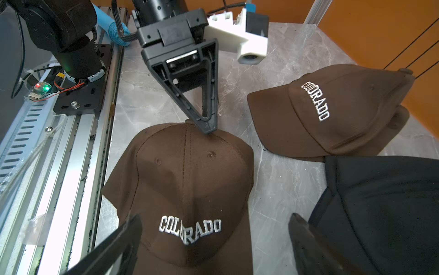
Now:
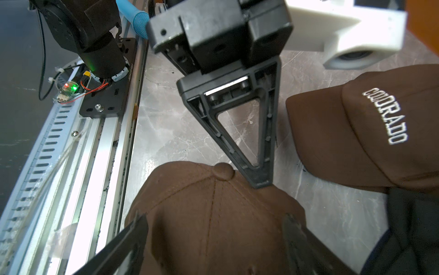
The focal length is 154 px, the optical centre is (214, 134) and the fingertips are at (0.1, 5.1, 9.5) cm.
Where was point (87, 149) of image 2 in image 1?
[63, 144]
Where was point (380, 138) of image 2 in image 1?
[313, 117]
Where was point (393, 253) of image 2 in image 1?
[327, 200]
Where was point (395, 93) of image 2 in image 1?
[318, 83]
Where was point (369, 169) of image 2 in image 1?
[310, 143]
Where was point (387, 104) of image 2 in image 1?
[315, 91]
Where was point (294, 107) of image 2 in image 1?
[253, 100]
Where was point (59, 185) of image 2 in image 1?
[32, 178]
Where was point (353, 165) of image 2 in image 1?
[299, 141]
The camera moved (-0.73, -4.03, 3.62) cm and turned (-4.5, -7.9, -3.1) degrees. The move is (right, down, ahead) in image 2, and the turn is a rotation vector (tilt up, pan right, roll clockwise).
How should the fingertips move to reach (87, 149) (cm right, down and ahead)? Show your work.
Same point in image 1: (63, 144)
Lens distortion: small
With the camera's turn undone = (63, 144) rotated by (4.5, 7.9, 3.1) degrees = (100, 125)
Shift in y = 125 - 149 = -24 px
Pixels from centre = 125 - 134 = -9 px
Depth = (focal length × move down - pixels from centre × move ahead) / shift = (154 × (-4.03) - (-9) × 3.62) / (-24) = (-620.62 - (-32.58)) / (-24) = -588.04 / (-24) = 24.5 cm
Right of the camera = (x - centre x) × depth / focal length = (87 - 214) × 24.5 / 154 = -20.2 cm
Down from the camera = (y - centre y) × depth / focal length = (149 - 134) × 24.5 / 154 = 2.4 cm
From the fingertips = (right, down, depth) - fingertips = (-20.2, 2.4, 24.5) - (0.1, 5.1, 9.5) = (-20.3, -2.7, 15.0) cm
Between the fingers? no
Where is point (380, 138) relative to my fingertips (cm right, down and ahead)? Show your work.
Same point in image 1: (313, 117)
Lens distortion: small
With the camera's turn undone = (313, 117) rotated by (4.5, 7.9, 3.1) degrees = (349, 109)
Shift in x = 349 - 380 = -31 px
Pixels from centre = 349 - 214 = 135 px
Depth = (focal length × move right - pixels from centre × move ahead) / shift = (154 × (-0.73) - 135 × 3.62) / (-31) = (-112.42 - 488.7) / (-31) = -601.12 / (-31) = 19.4 cm
Right of the camera = (x - centre x) × depth / focal length = (380 - 214) × 19.4 / 154 = 20.9 cm
Down from the camera = (y - centre y) × depth / focal length = (138 - 134) × 19.4 / 154 = 0.5 cm
From the fingertips = (right, down, depth) - fingertips = (20.9, 0.5, 19.4) - (0.1, 5.1, 9.5) = (20.8, -4.6, 9.9) cm
Between the fingers? no
